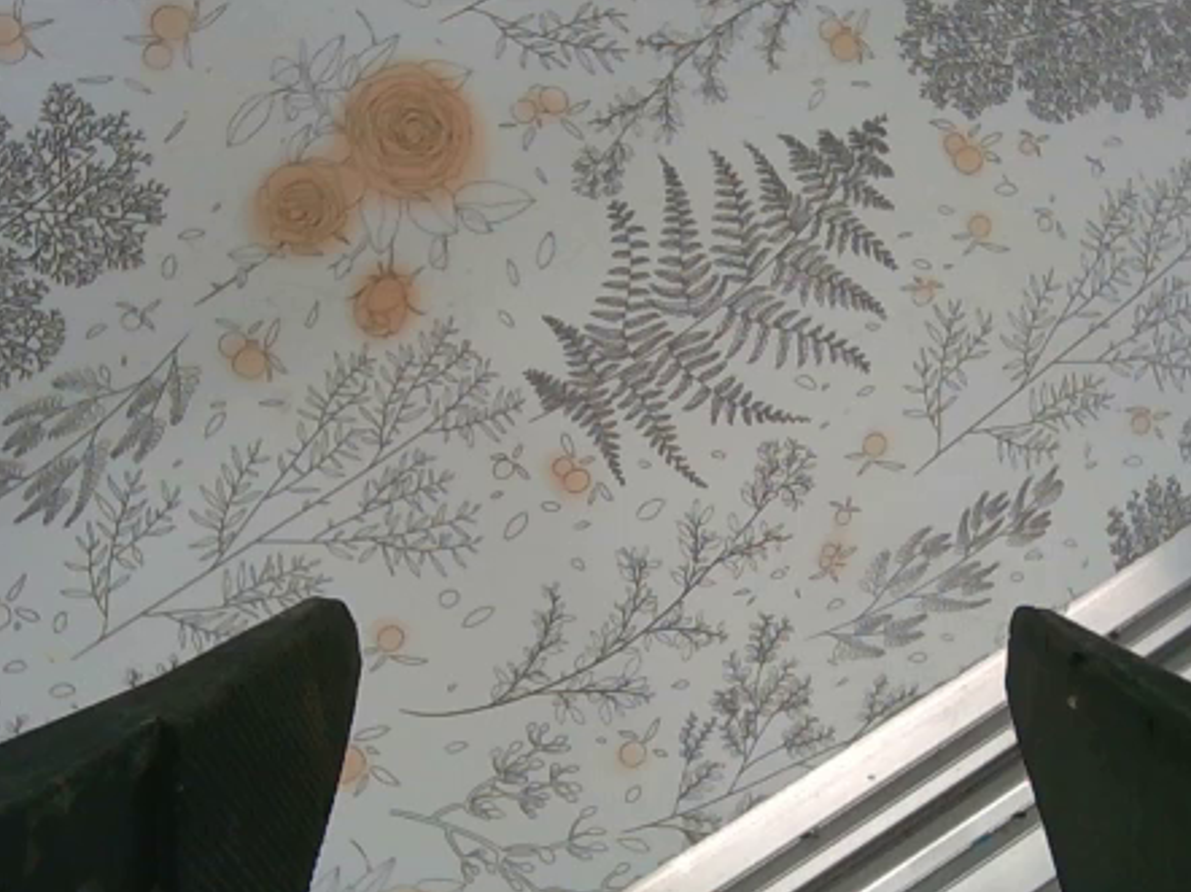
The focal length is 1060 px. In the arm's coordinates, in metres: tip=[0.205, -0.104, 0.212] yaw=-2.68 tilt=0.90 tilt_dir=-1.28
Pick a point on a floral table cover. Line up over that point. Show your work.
Floral table cover: pixel (688, 343)
Going straight down, the gripper lands at: (558, 560)
Gap right in the picture ≈ 0.044 m
Gap up in the picture ≈ 0.074 m
Picture right, in the arm's axes = (cos(yaw), sin(yaw)) = (cos(-2.68), sin(-2.68)) = (-0.895, -0.445)
Picture up, in the arm's axes = (-sin(yaw), cos(yaw)) = (0.445, -0.895)
Move = gap right * picture right + gap up * picture up = 0.044 * (-0.895, -0.445) + 0.074 * (0.445, -0.895) = (-0.006, -0.086) m
New position = tip + move = (0.205, -0.104) + (-0.006, -0.086) = (0.199, -0.190) m
Length of the move = sqrt((-0.006)^2 + (-0.086)^2) = 0.086 m
Lined up before moving (within 0.02 m)? 0.086 >= 0.02, so no
